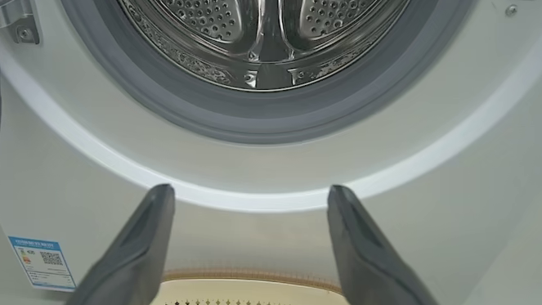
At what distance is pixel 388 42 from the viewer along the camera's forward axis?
34.0 cm

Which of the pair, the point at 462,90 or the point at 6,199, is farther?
the point at 6,199

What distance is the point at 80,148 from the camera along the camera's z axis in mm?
385

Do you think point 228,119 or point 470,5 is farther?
point 228,119

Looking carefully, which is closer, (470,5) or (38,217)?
(470,5)

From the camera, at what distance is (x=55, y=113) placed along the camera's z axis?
37.1cm

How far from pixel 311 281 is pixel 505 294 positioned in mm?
375

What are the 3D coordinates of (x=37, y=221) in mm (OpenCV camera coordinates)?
(-273, 81, 454)

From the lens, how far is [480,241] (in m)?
0.45

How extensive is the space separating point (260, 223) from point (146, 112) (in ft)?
0.56

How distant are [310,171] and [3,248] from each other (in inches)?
21.00

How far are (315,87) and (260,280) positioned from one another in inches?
9.25

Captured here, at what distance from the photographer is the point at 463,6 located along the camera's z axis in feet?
1.01

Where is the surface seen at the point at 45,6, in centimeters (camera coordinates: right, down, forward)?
(-18.5, -12.0, 31.2)

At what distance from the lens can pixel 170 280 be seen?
0.46 meters

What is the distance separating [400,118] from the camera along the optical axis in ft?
1.23

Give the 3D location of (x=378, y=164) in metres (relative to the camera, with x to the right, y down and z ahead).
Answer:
(0.107, 0.012, 0.407)

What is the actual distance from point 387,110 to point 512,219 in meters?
0.19

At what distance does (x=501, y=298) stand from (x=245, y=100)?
53.3 cm

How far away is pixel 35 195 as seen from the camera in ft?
1.40

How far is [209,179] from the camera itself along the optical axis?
42.9cm
